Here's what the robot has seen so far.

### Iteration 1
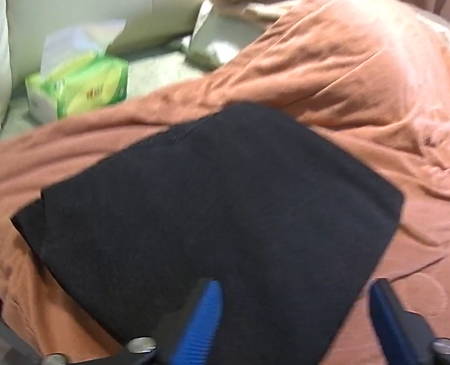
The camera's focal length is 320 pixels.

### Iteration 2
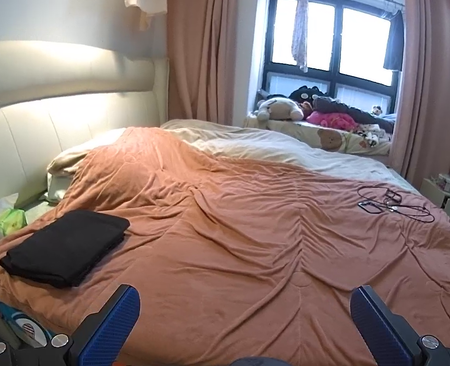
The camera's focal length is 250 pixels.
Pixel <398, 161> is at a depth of 1601 mm.
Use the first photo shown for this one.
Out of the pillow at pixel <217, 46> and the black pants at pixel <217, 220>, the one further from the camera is the pillow.
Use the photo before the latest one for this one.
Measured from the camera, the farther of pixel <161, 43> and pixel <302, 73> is pixel <161, 43>.
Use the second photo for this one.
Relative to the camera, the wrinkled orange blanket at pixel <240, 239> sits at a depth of 641 mm.
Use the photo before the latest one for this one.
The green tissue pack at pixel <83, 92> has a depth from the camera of 388 mm.
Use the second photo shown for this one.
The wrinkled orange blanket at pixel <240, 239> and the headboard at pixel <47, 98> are 991 mm apart.
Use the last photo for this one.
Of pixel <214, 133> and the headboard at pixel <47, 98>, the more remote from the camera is pixel <214, 133>.
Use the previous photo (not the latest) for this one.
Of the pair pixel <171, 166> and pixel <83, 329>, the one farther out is pixel <171, 166>.
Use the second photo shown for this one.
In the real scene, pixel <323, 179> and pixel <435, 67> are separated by 1457 mm, point to point.
